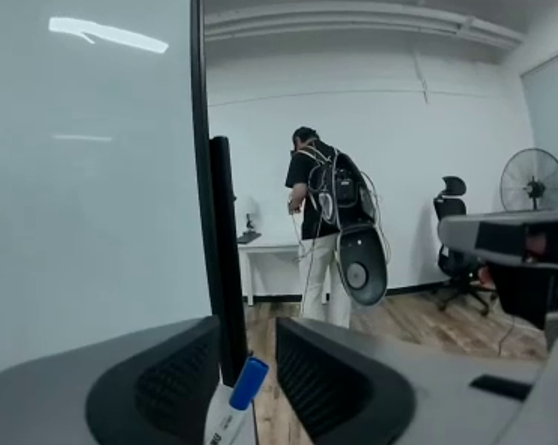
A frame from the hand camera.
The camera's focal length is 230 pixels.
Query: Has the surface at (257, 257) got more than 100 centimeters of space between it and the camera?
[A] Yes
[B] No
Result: A
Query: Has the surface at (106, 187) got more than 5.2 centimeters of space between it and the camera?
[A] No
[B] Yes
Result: B
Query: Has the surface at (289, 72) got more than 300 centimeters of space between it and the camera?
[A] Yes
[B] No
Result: B
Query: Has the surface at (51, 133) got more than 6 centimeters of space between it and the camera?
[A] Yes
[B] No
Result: A
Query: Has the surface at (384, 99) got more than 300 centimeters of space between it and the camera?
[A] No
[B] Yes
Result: A
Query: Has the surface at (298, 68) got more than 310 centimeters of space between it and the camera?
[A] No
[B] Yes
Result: A
